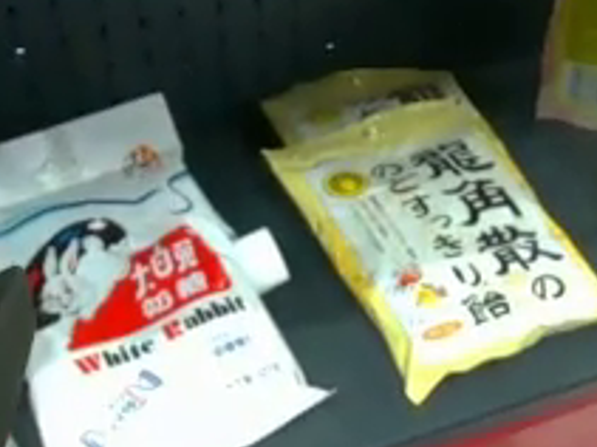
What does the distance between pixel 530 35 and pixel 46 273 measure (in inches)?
15.83

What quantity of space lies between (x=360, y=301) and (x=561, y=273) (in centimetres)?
11.0

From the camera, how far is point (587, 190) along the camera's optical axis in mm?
578

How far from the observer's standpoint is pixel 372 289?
1.593 feet

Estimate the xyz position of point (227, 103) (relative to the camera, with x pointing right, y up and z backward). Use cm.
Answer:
(-4.7, 7.7, -63.1)

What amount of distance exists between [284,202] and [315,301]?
84mm

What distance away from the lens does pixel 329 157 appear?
55.7 centimetres

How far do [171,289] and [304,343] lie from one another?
0.074 m

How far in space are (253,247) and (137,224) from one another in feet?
0.201

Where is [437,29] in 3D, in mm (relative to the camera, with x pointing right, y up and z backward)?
(94, 130, -657)

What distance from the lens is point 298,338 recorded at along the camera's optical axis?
0.482 metres

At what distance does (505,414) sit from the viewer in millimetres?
450

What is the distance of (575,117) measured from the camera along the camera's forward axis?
0.626 m

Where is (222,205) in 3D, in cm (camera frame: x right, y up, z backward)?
(-4.6, 0.9, -56.0)

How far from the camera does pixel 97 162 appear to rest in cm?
51.5

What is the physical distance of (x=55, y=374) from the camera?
43.0 centimetres

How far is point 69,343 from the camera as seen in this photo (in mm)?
437

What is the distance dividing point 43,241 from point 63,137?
67 mm
